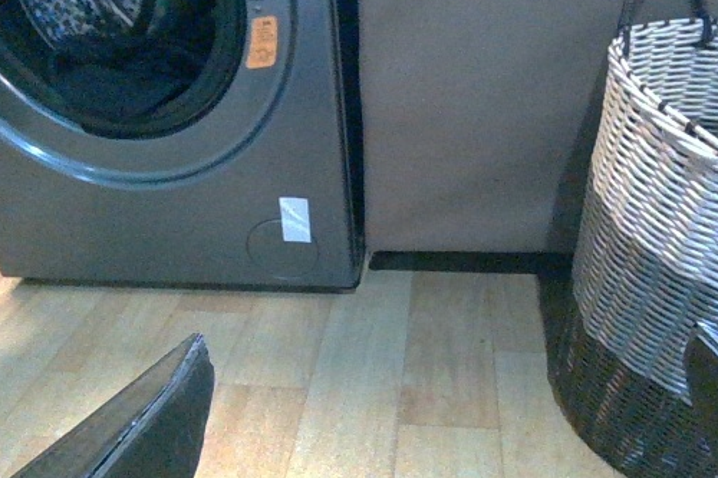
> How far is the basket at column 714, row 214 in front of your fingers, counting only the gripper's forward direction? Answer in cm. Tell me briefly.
Something like 32.2 cm.
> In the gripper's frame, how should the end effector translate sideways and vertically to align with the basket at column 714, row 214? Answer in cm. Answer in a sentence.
Shift 25.4 cm to the right and 15.9 cm down.
